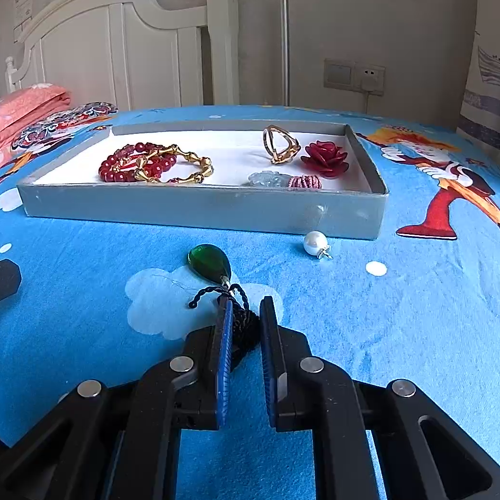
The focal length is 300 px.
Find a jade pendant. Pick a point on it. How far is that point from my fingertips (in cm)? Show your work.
Where the fingertips would meet: pixel (247, 318), depth ~ 12.9 cm
Jade pendant: pixel (209, 262), depth ~ 15.6 cm
Ahead = object depth - fingertip depth = 15.6 - 12.9 = 2.7 cm
Right of the fingertips ~ -2.0 cm
Down from the fingertips ~ -2.3 cm
Straight-line distance = sqrt(ahead**2 + right**2 + down**2) = sqrt(2.7**2 + (-2.0)**2 + (-2.3)**2) = 4.1 cm
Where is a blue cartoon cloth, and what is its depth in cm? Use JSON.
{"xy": [473, 296], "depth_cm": 12.9}
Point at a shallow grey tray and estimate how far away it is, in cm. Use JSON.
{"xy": [339, 214], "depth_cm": 16.8}
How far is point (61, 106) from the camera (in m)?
1.039
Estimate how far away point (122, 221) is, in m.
0.201
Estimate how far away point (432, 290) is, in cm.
13.8
